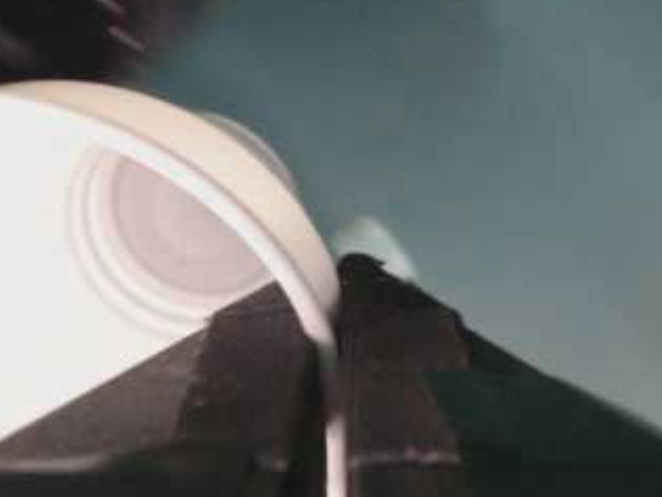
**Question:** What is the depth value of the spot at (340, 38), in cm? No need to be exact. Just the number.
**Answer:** 30

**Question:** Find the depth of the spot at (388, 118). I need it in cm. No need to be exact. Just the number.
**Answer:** 30

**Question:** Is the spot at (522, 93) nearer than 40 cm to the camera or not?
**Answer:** yes

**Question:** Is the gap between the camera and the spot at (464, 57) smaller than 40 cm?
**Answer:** yes

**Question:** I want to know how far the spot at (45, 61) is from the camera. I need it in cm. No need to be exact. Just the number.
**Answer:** 28

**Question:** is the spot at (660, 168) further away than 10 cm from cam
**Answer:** yes

